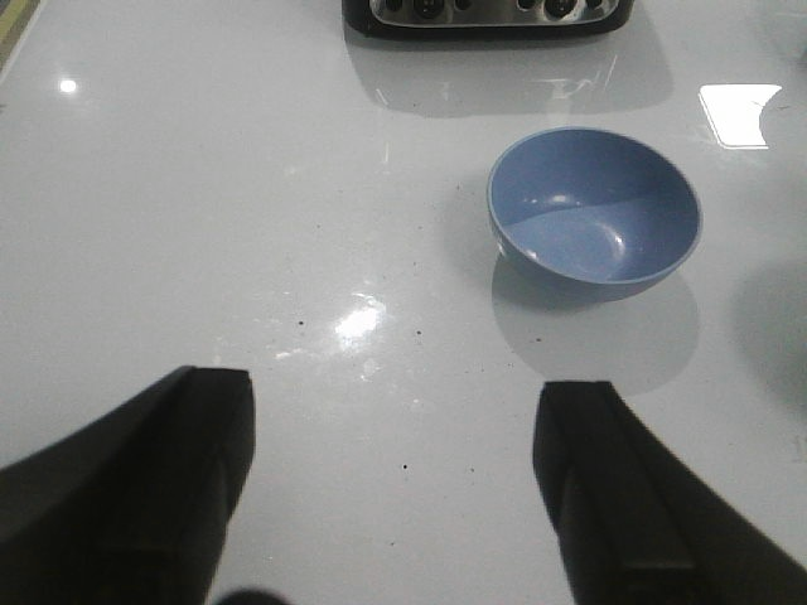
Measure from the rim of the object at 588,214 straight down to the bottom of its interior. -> around 5.4 cm
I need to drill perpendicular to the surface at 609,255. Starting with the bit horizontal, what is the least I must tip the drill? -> around 87°
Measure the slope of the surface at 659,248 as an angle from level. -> around 63°
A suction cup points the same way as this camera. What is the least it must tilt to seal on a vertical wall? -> around 57°
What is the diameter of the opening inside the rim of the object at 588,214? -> around 13.1 cm
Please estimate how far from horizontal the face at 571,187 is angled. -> around 50°
